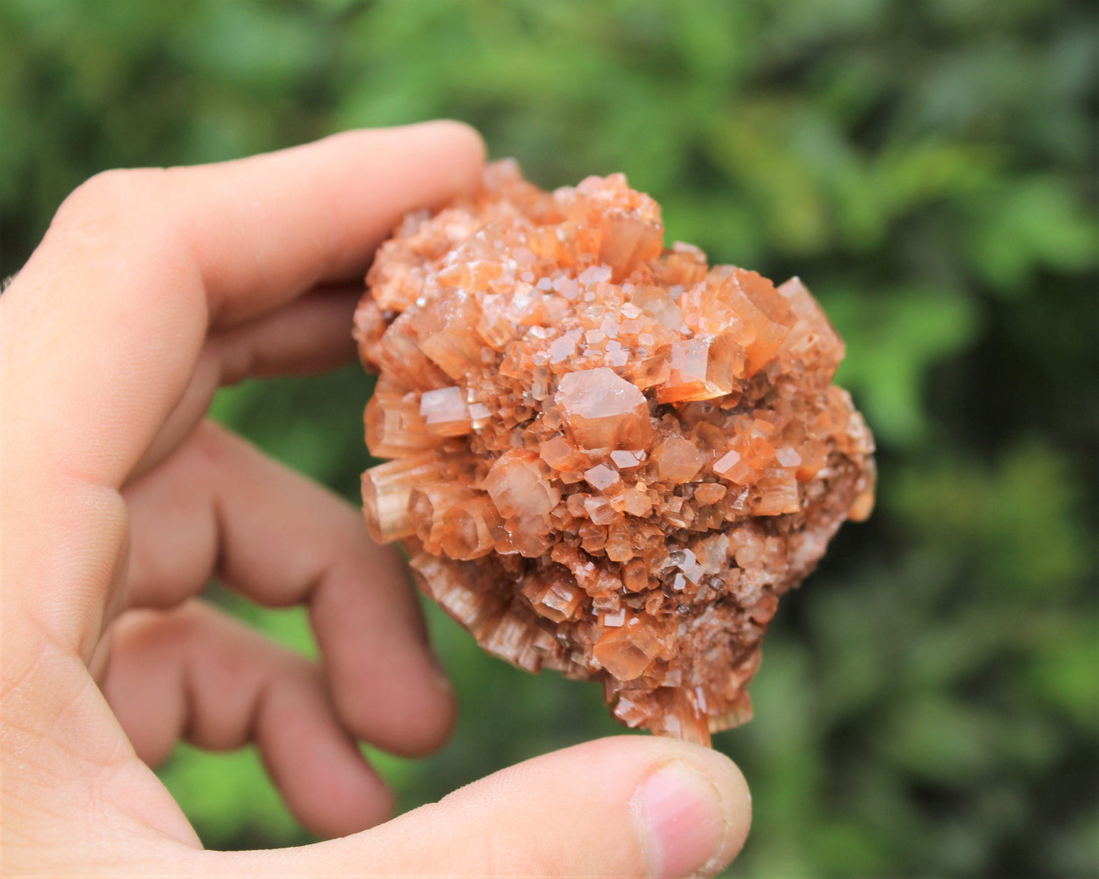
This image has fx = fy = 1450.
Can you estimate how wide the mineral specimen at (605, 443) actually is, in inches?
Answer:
2.7 in
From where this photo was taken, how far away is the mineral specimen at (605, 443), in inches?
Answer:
7.8 in
